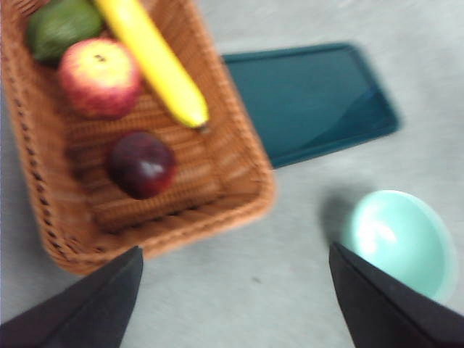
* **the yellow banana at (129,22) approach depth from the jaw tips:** 9.9 in
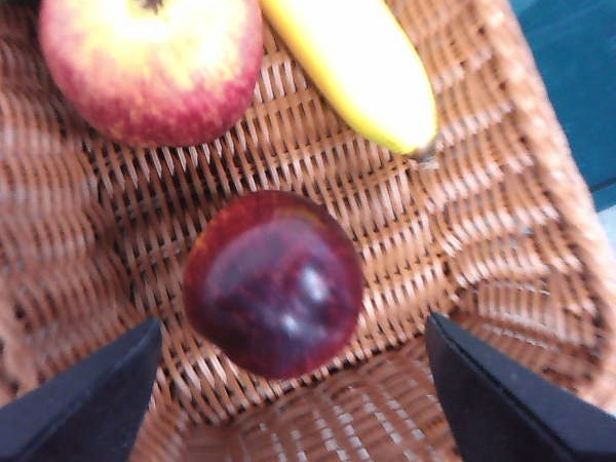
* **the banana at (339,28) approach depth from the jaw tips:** 3.0 in
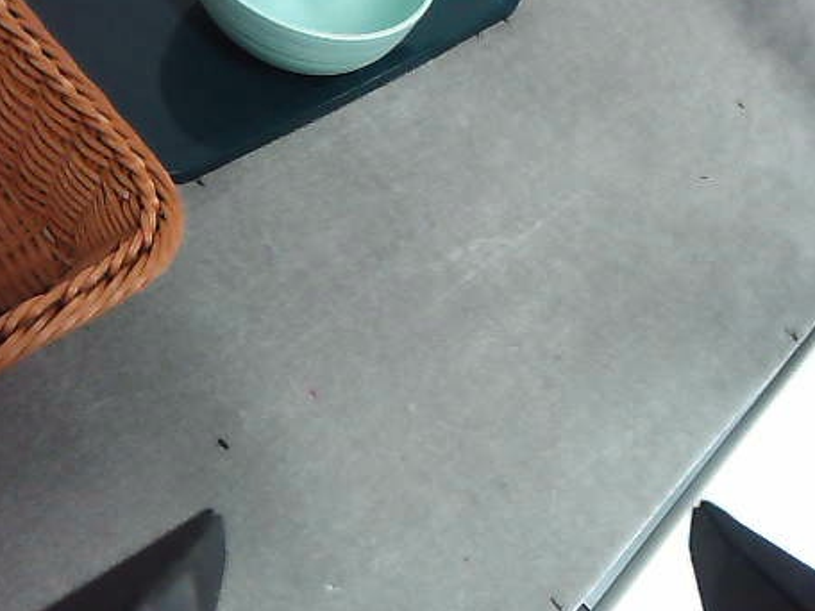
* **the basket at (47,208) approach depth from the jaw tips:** 8.4 in
